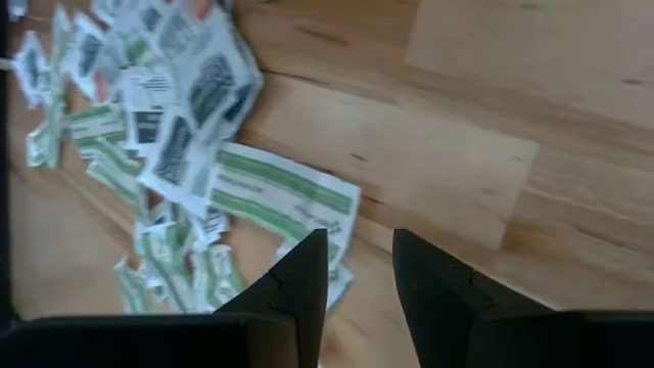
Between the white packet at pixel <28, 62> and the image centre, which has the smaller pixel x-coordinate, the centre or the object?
The object
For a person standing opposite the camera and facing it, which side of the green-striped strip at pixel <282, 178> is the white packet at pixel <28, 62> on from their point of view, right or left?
Right
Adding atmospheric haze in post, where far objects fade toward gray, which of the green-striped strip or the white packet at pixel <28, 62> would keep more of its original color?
The green-striped strip
